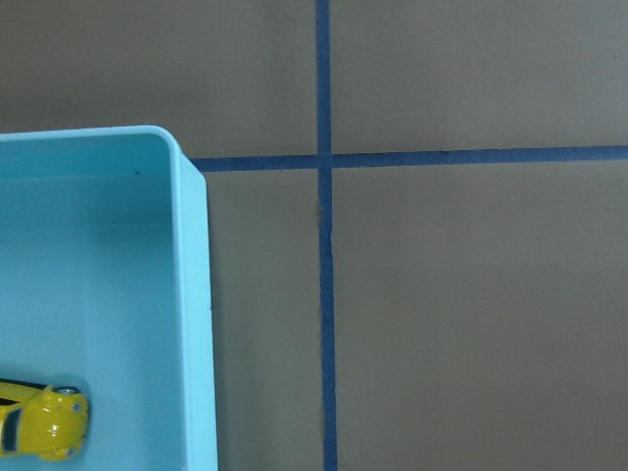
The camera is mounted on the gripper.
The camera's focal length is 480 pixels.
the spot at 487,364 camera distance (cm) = 35.1
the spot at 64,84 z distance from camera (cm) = 35.7
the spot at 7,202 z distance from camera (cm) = 35.4
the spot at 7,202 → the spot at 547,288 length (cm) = 40.6
